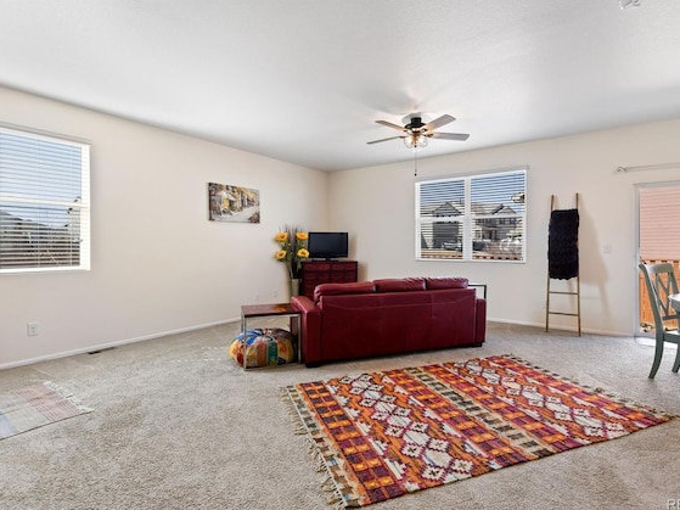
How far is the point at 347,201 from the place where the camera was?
6916 millimetres

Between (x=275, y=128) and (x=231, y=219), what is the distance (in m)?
1.64

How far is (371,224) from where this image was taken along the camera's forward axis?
6632mm

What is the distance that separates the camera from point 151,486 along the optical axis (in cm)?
172

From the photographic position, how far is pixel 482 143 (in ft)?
16.5

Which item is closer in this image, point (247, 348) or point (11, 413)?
point (11, 413)

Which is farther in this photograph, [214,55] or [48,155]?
[48,155]

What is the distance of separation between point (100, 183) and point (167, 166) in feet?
2.70

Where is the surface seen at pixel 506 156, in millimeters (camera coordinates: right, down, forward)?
(2454, -1448, 5173)

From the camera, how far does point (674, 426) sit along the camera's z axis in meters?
2.12

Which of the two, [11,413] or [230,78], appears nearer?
[11,413]

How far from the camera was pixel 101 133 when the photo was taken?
4.08 meters

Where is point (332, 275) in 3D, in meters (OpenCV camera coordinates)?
(-0.12, 0.36, 6.30)

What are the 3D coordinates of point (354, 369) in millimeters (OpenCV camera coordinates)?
(140, 1047, 3290)

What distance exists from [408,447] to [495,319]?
3851 mm

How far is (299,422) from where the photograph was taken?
229 cm

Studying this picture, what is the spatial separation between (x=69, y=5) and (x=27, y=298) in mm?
2692

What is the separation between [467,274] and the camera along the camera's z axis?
560cm

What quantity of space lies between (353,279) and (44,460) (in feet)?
16.2

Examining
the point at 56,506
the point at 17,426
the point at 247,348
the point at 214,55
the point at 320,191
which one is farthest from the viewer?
the point at 320,191

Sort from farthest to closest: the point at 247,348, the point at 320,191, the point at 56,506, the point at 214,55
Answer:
the point at 320,191 → the point at 247,348 → the point at 214,55 → the point at 56,506

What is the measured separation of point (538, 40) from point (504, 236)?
3.30 meters

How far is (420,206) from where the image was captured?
613 cm
